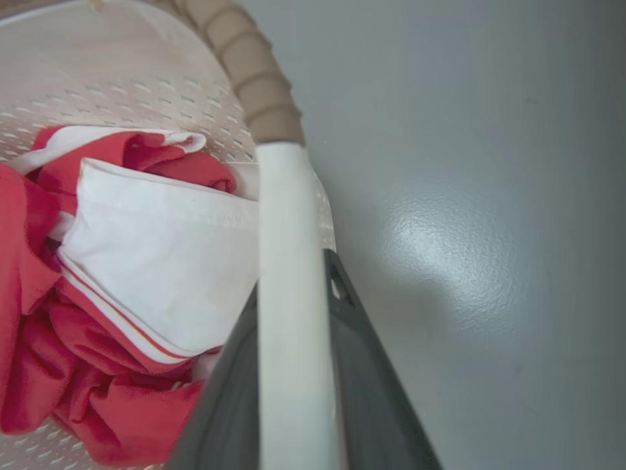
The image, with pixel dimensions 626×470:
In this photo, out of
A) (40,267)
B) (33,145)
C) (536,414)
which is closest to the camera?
(40,267)

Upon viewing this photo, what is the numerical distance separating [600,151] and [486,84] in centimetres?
7.0

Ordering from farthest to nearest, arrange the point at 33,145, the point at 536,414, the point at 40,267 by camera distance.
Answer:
the point at 536,414 → the point at 33,145 → the point at 40,267

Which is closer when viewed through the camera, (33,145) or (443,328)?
(33,145)

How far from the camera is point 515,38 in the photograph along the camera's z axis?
0.187 metres

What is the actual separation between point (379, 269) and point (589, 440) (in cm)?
14.5

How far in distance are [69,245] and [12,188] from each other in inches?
1.39

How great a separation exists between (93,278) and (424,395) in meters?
0.193

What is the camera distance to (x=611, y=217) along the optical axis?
175 mm

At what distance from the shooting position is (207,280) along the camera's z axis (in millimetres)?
140

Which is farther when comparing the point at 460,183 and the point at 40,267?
the point at 460,183

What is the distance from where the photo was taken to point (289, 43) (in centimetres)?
21.9

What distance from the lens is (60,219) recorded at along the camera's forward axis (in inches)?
5.21

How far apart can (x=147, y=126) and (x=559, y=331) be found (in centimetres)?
24.2

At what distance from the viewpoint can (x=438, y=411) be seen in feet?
0.644

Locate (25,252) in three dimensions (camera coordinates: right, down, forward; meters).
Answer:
(-0.120, 0.008, 0.122)

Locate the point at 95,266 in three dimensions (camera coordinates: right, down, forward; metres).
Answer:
(-0.093, 0.014, 0.129)

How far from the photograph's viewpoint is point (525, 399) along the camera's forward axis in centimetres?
18.5

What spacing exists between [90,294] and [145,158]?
0.213ft

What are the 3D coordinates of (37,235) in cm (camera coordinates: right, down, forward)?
(-11.8, 0.0, 12.6)

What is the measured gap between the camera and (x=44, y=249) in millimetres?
128

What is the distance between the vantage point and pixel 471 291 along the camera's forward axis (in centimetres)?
19.2

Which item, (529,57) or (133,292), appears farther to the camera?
(529,57)
